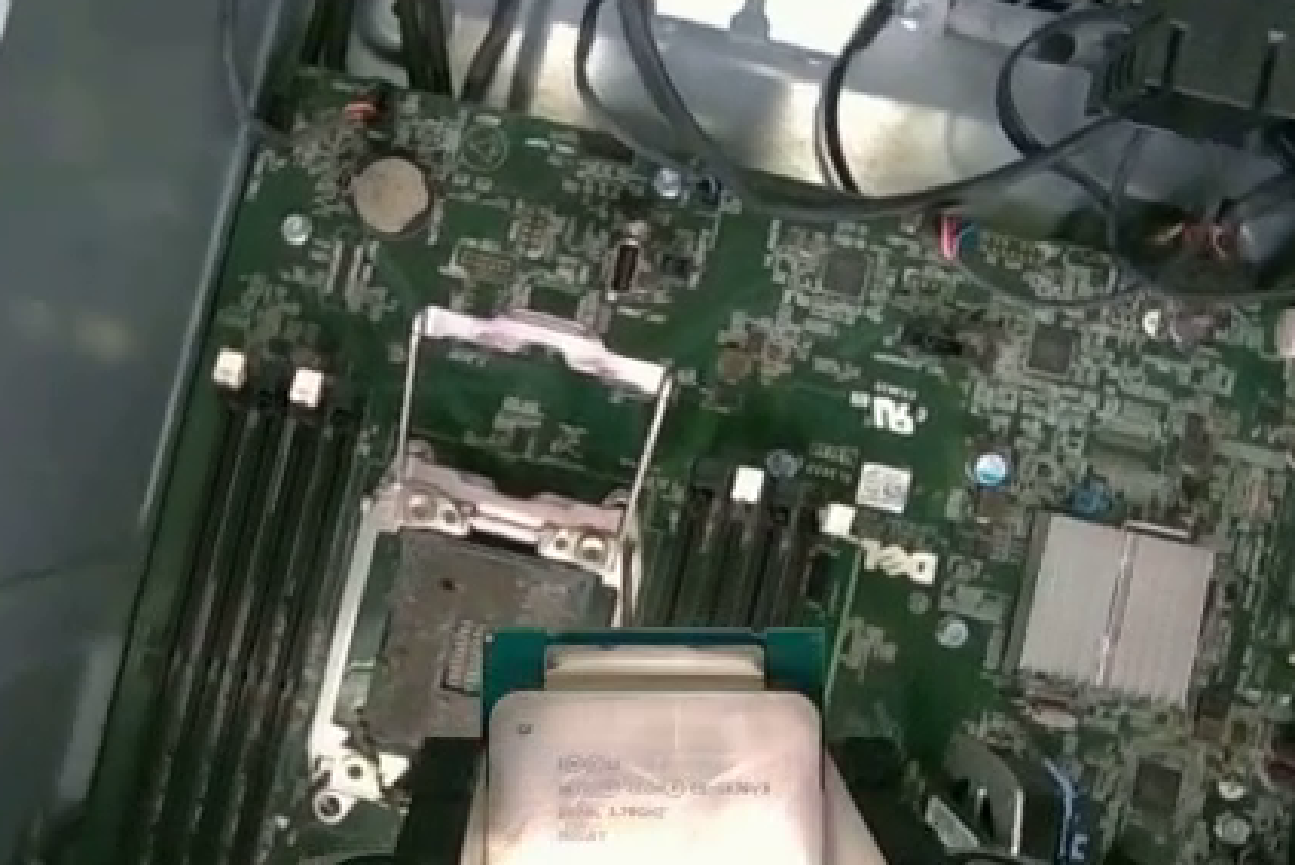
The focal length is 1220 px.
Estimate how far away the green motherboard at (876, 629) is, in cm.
32.2
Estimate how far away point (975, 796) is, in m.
0.271
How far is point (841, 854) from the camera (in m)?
0.142
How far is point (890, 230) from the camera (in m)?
0.325
